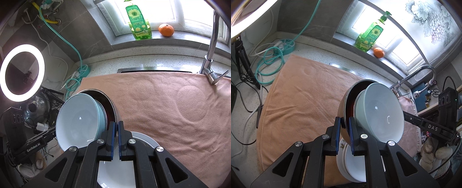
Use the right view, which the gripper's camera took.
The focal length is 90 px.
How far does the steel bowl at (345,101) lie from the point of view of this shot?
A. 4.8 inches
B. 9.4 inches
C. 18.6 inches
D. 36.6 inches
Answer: A. 4.8 inches
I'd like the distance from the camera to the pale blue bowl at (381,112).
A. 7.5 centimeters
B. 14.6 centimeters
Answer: B. 14.6 centimeters
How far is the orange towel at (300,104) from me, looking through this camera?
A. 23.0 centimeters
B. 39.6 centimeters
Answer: A. 23.0 centimeters
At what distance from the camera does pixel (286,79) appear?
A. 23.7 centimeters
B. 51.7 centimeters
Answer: A. 23.7 centimeters
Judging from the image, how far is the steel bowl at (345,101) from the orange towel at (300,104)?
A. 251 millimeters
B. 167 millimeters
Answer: B. 167 millimeters
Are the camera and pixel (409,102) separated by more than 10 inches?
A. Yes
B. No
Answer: A. Yes
